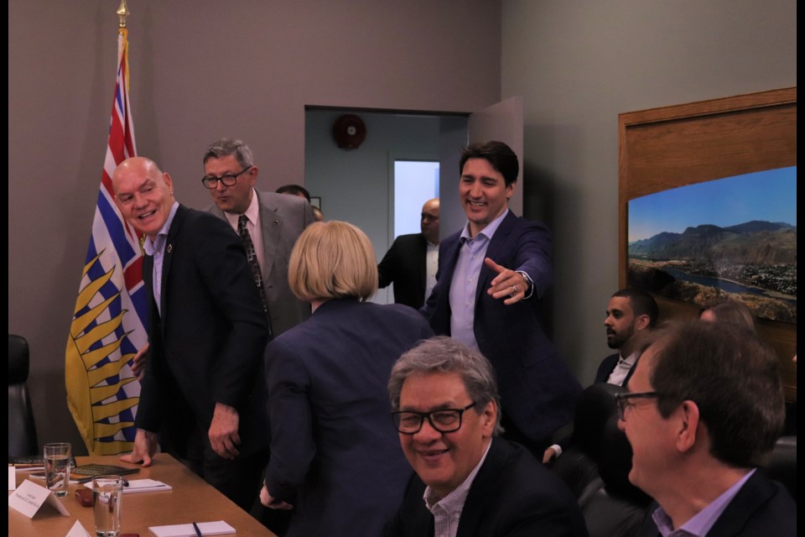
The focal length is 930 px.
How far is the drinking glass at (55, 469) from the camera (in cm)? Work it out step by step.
Opposite edges: (57, 442), (59, 497)
Physical size: about 14.5 cm
Size in pixels = sqrt((59 - 57)^2 + (497 - 442)^2) = 55 px
Distance from the camera = focal length * physical size / size in pixels = 930 * 14.5 / 55 = 245.2 cm
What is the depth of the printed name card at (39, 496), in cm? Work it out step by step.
Opposite edges: (15, 489), (68, 516)
Physical size: about 14.5 cm
Size in pixels = sqrt((68 - 15)^2 + (516 - 489)^2) = 59 px
Distance from the camera = focal length * physical size / size in pixels = 930 * 14.5 / 59 = 228.6 cm
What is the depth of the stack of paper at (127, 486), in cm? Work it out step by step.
Opposite edges: (89, 488), (166, 483)
Physical size: about 21.1 cm
Size in pixels = sqrt((166 - 89)^2 + (488 - 483)^2) = 77 px
Distance from the camera = focal length * physical size / size in pixels = 930 * 21.1 / 77 = 254.8 cm
